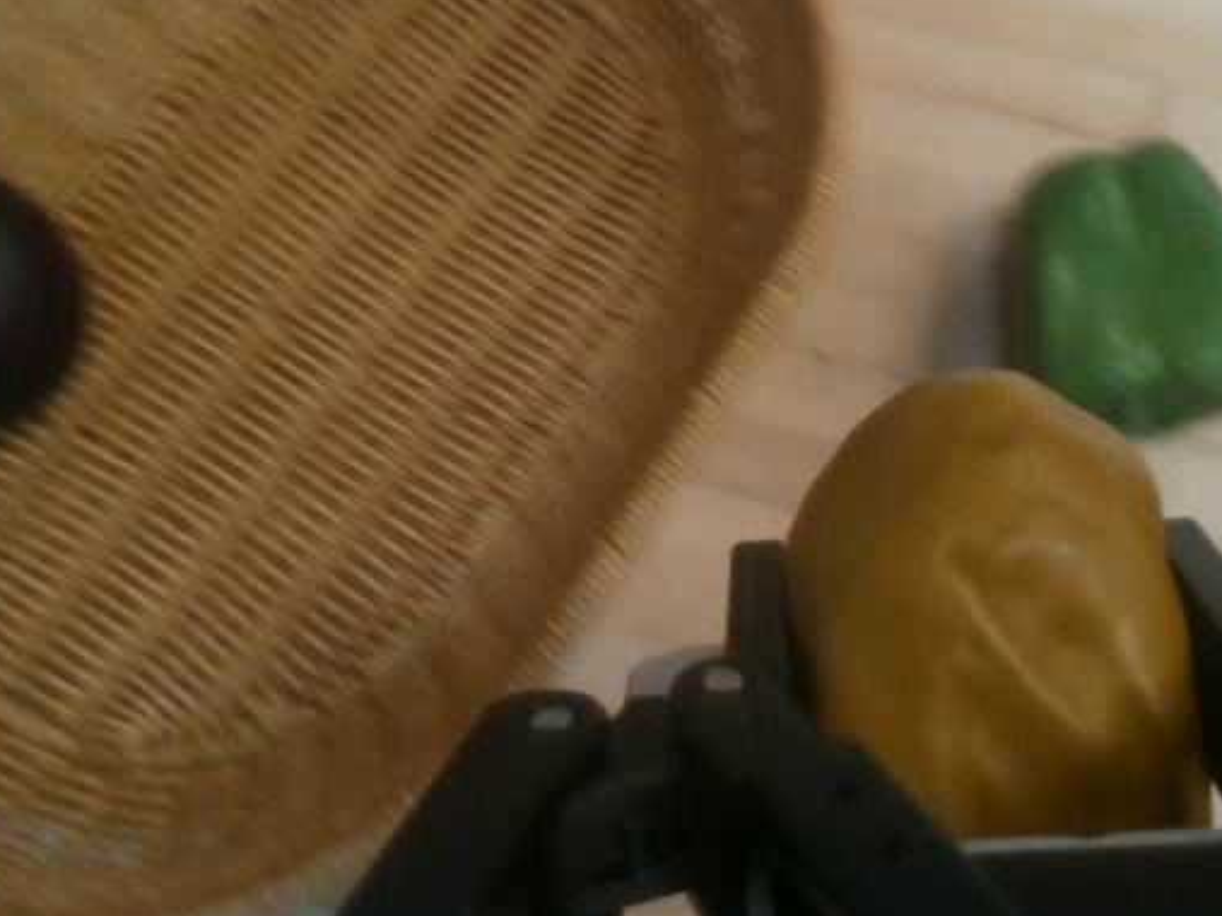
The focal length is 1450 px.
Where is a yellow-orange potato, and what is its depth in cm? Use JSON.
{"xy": [1003, 594], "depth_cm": 15.1}
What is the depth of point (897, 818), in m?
0.106
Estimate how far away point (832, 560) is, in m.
0.163
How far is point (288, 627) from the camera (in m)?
0.414
